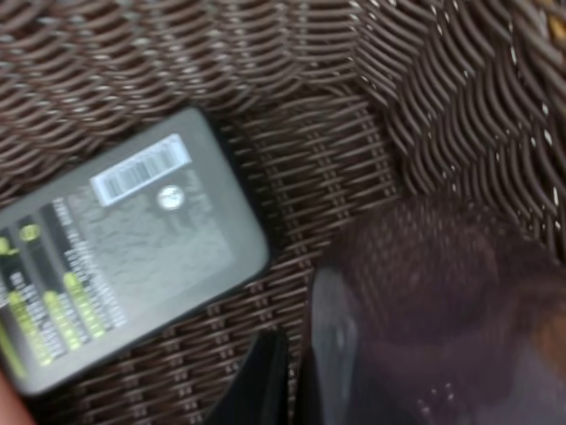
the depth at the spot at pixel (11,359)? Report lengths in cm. Approximately 18.3cm
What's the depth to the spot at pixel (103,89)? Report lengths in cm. Approximately 19.3cm
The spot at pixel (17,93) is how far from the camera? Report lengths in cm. Approximately 18.5cm
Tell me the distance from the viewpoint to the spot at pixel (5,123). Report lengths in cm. Approximately 19.7cm
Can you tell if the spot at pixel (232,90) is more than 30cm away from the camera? No
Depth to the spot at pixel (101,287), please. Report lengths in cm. Approximately 18.2cm
